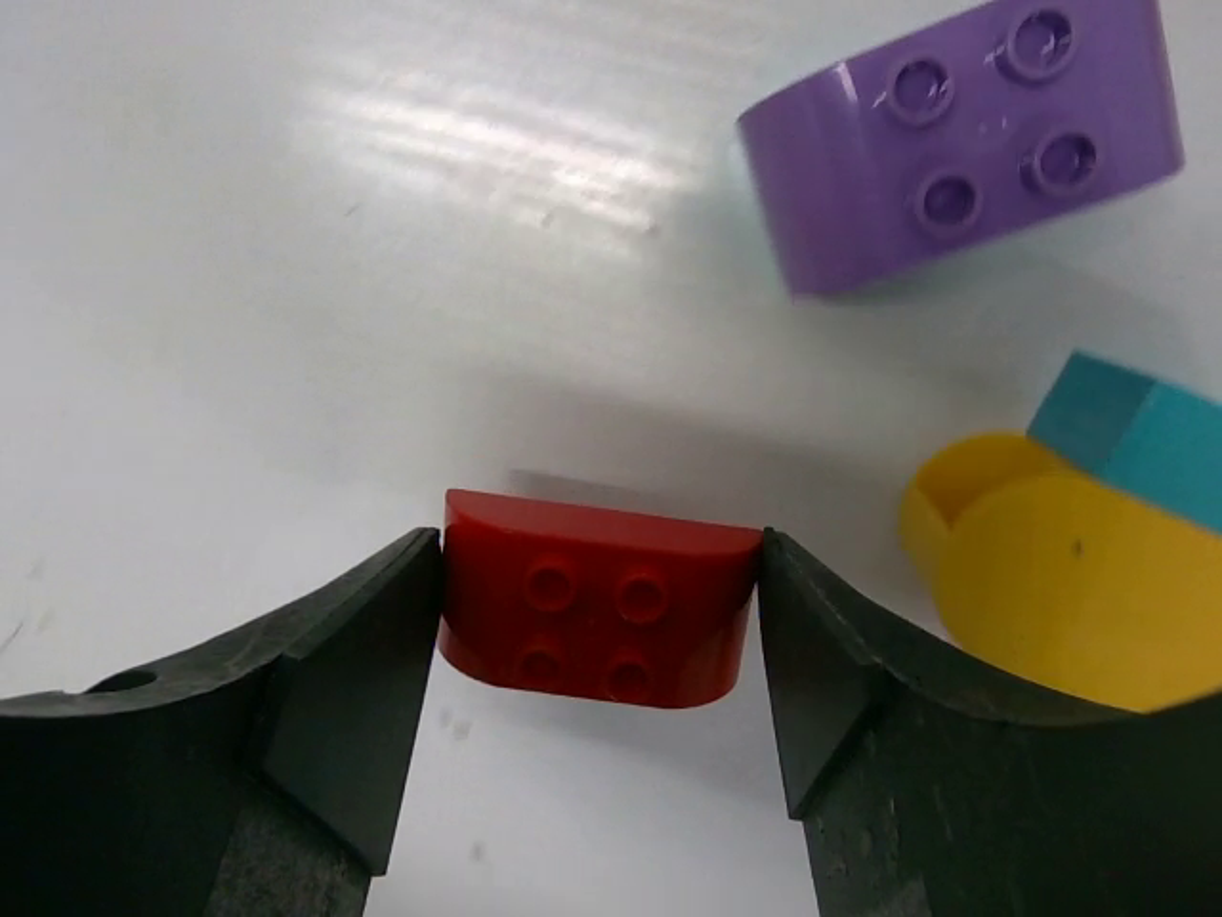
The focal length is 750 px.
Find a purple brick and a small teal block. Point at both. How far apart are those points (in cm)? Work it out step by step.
Purple brick: pixel (1020, 113), depth ≈ 10.3 cm
Small teal block: pixel (1135, 430), depth ≈ 12.1 cm
Offset in the image plane ≈ 5.2 cm
Depth offset = 12.1 - 10.3 = 1.8 cm
Total distance = sqrt(offset in the image plane^2 + depth offset^2) = sqrt(5.2^2 + 1.8^2) = 5.5 cm
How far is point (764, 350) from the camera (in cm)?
15.5
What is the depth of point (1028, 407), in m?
0.151
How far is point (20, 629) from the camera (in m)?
0.200
